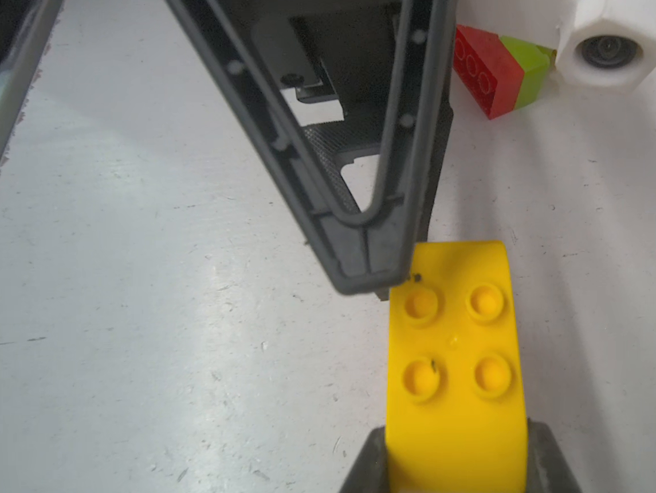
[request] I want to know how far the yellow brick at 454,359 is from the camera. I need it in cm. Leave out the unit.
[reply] 8.5
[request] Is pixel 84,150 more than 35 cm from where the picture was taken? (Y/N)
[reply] N.
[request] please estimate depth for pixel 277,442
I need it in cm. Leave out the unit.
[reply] 18.2
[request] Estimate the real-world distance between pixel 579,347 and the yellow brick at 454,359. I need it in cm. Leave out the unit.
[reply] 13.5
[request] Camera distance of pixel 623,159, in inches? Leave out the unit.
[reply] 8.4
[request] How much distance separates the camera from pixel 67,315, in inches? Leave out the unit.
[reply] 8.6
